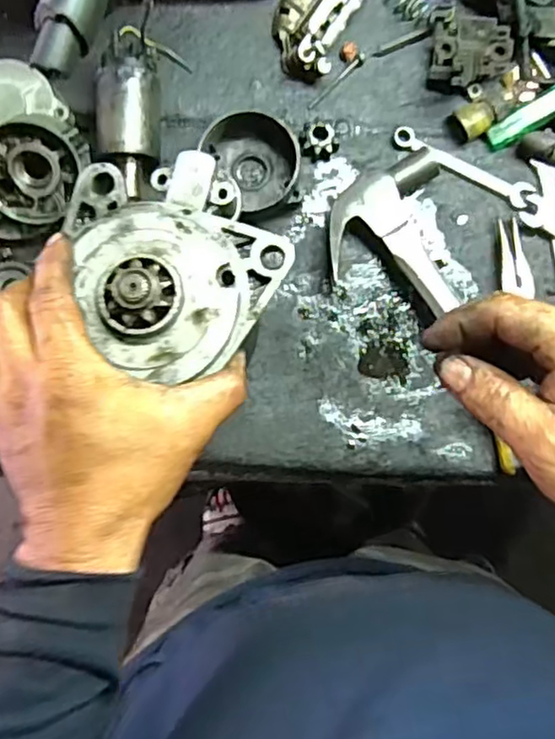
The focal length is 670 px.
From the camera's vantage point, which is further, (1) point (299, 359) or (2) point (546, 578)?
(2) point (546, 578)

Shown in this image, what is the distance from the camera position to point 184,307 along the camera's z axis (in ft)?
1.154

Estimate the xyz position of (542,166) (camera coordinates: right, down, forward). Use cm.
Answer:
(22.4, -17.4, 55.3)

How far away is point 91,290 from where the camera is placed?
35.5 cm

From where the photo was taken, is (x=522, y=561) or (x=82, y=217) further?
(x=522, y=561)

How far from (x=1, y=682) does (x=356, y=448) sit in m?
0.305

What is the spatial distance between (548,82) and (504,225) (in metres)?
0.130

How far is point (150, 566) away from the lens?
48.82 inches

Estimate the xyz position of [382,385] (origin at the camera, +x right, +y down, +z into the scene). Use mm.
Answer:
(84, 10, 545)

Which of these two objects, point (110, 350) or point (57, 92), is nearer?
point (110, 350)

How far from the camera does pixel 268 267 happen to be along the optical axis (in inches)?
14.21

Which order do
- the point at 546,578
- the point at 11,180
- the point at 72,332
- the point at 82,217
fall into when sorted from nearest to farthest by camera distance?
the point at 72,332
the point at 82,217
the point at 11,180
the point at 546,578

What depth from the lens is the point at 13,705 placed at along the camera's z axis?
0.990 feet

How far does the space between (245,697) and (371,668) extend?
0.219 feet

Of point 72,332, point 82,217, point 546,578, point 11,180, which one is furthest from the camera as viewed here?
point 546,578

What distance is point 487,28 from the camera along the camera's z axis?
52.0 centimetres

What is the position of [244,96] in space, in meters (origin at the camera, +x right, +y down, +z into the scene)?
(-0.029, -0.236, 0.554)

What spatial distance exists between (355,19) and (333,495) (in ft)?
2.252

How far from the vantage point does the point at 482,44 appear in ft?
1.709

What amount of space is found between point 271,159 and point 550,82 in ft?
0.799

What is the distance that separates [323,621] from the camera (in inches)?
13.19

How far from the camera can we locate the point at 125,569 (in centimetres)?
32.9

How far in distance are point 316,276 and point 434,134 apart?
0.528 feet
